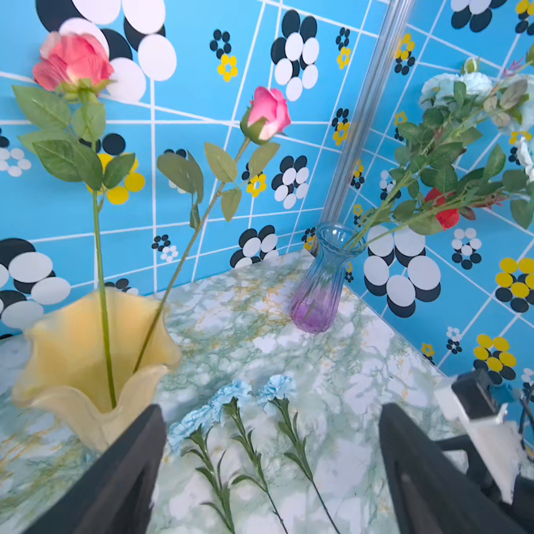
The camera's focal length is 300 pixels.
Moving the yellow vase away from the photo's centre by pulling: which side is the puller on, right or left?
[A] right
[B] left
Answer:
[B] left
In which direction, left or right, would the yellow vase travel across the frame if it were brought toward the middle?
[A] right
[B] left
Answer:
[A] right
